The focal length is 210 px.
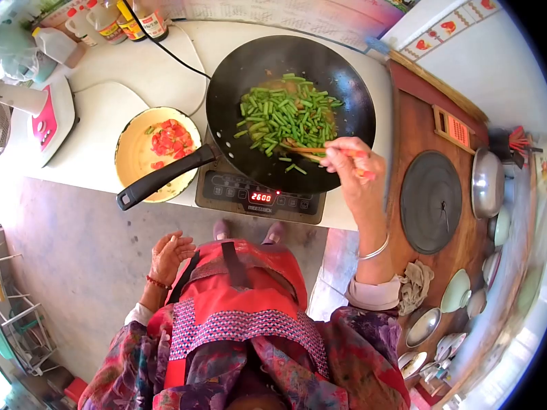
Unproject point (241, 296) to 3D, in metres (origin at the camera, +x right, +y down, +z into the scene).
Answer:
(-0.038, 0.117, 0.249)

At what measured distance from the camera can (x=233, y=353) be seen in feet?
0.598

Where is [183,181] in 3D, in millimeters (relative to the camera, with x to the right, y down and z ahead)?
(-210, -56, 458)

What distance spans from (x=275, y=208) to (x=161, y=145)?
30.4 cm

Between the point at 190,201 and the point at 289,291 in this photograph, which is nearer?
the point at 289,291

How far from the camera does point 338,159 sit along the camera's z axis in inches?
9.77

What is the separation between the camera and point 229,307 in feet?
0.744

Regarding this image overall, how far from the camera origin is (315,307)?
3.652 feet

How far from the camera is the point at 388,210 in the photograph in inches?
20.10

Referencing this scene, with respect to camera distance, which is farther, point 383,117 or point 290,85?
point 383,117

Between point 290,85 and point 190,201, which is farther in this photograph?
point 190,201

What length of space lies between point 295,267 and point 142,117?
23.15 inches

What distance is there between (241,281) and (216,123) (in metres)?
0.283

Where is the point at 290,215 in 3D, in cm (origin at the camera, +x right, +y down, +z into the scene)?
(3.8, 2.3, 45.2)

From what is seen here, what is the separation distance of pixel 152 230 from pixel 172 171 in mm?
989

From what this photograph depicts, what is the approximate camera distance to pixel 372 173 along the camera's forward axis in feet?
0.733

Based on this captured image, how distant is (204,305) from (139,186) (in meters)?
0.201

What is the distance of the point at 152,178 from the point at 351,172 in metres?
0.280

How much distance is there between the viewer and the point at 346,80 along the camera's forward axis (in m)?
0.371

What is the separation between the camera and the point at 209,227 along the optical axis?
110.7cm

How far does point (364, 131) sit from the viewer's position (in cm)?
38.0
